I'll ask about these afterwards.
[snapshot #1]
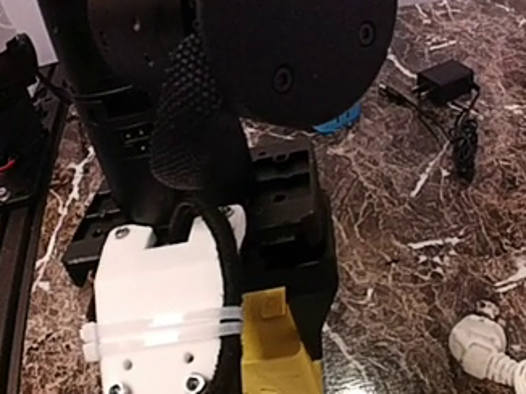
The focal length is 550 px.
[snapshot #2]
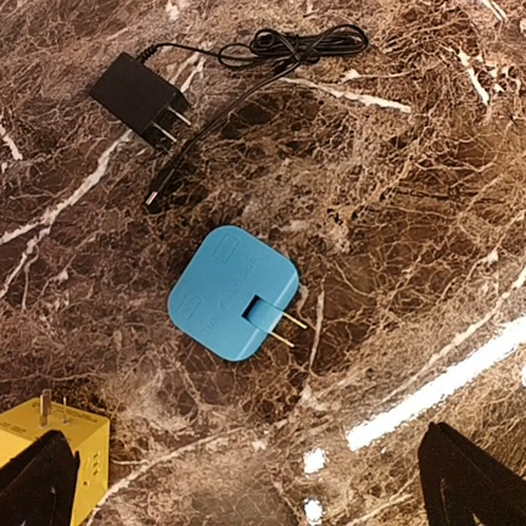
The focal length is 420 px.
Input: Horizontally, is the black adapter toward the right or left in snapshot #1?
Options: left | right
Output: right
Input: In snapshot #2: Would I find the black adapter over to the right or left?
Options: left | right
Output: left
